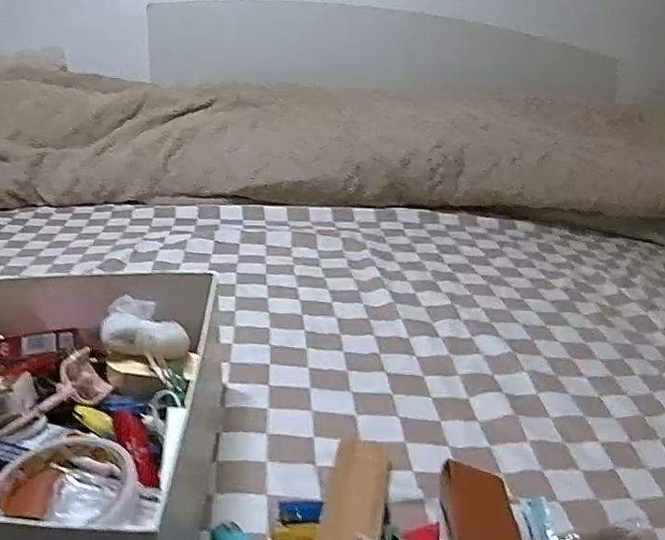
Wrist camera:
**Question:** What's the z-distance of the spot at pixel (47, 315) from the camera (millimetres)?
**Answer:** 493 mm

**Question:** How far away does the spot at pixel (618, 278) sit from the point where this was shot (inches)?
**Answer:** 34.9 in

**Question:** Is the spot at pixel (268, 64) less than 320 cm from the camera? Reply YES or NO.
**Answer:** YES

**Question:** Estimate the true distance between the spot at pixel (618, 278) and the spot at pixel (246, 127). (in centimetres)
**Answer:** 72.9 cm

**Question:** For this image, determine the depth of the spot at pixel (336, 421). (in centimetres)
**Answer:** 49.7 cm

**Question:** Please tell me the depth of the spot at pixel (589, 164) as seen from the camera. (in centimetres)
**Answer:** 106.6 cm

